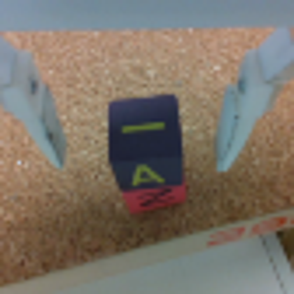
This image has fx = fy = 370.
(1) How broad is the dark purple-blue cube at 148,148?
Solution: Probably around 3.2 centimeters.
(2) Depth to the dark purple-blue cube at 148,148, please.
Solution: Looks like 16.9 centimeters.
